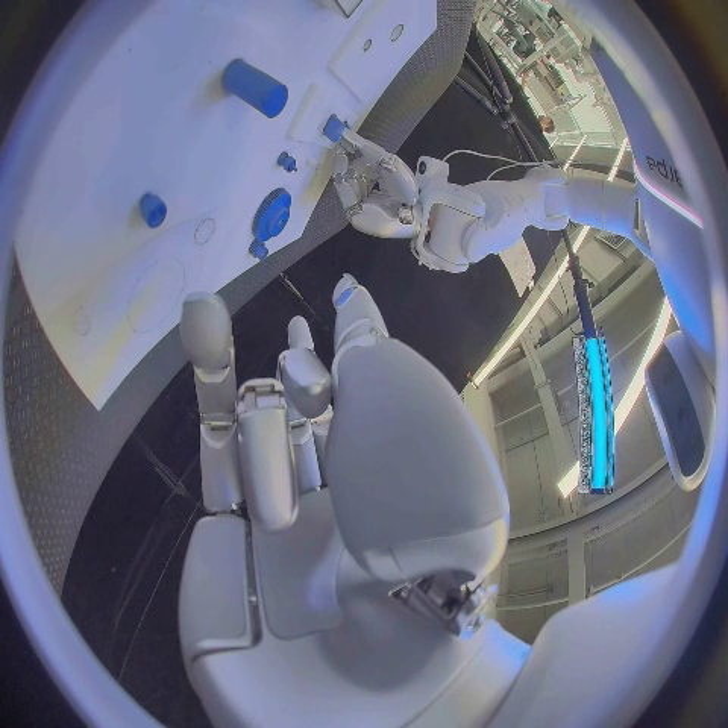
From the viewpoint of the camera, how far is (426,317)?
1.06m

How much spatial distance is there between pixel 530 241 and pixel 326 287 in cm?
122.7

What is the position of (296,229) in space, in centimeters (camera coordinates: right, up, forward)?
(-11.3, 19.9, 34.3)

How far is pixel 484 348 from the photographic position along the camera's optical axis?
1.08m

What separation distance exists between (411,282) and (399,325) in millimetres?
194

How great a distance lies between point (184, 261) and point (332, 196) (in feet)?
1.14

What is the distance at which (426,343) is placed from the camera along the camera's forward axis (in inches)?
43.28

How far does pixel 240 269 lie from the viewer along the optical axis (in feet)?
0.80

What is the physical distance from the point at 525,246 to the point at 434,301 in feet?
2.16

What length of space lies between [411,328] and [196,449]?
1.08m

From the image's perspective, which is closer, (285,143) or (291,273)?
(285,143)

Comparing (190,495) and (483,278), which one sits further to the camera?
(483,278)

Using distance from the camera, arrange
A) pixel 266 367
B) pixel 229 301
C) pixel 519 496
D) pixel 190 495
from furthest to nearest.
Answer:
pixel 519 496 → pixel 266 367 → pixel 190 495 → pixel 229 301

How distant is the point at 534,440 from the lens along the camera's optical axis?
78.81 inches

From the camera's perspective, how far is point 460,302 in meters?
1.02

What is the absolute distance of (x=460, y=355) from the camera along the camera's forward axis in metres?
1.10

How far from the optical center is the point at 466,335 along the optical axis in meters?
1.07

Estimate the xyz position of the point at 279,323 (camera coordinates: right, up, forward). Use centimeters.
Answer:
(-34.1, 13.7, 86.0)

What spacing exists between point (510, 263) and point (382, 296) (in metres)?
0.77

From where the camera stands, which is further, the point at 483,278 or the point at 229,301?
the point at 483,278

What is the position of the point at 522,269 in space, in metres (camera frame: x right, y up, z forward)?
(0.979, 0.443, 0.928)

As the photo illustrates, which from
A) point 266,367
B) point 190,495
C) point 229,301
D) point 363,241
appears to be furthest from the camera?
point 363,241

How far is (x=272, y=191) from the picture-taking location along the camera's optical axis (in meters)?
0.19
